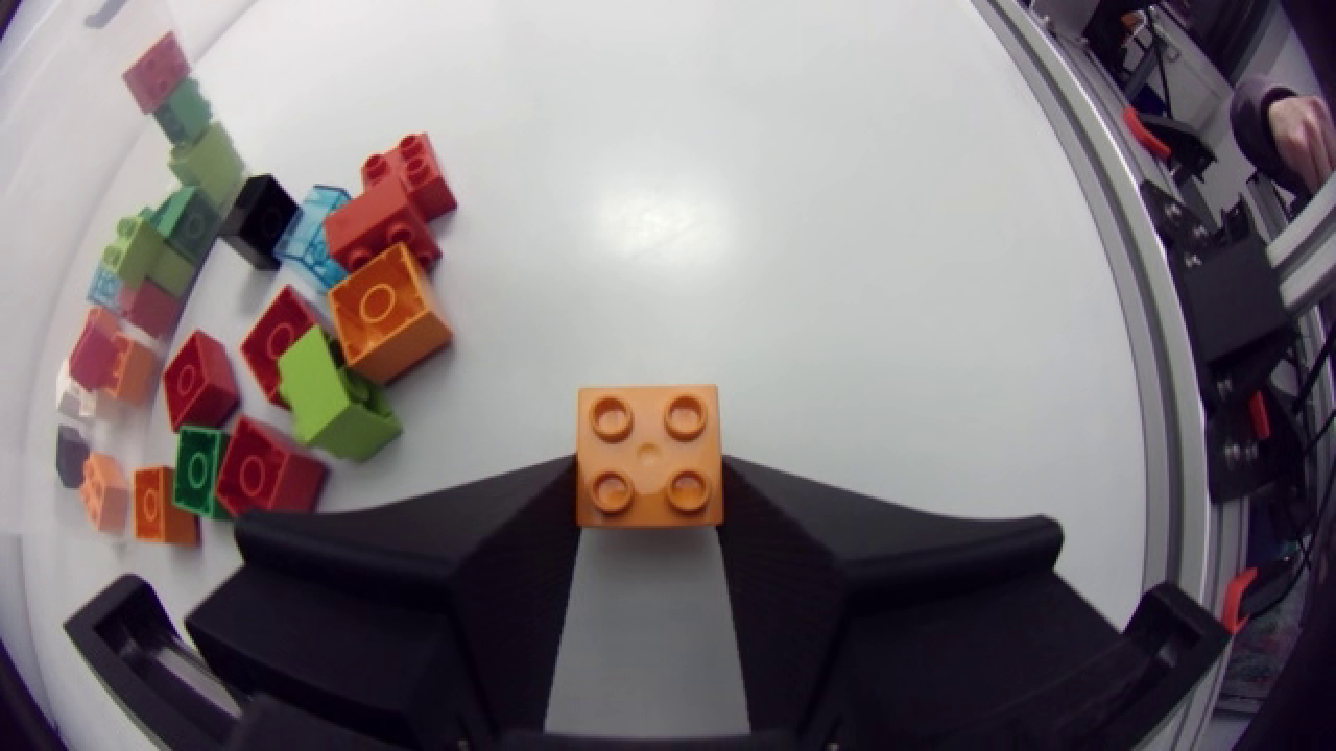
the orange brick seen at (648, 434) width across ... 0.031 m
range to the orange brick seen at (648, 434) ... 0.101 m
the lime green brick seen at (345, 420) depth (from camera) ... 0.110 m
